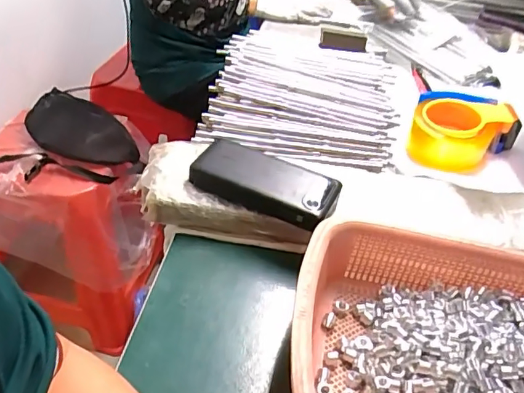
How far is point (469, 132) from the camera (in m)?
0.634
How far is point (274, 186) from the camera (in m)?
0.515
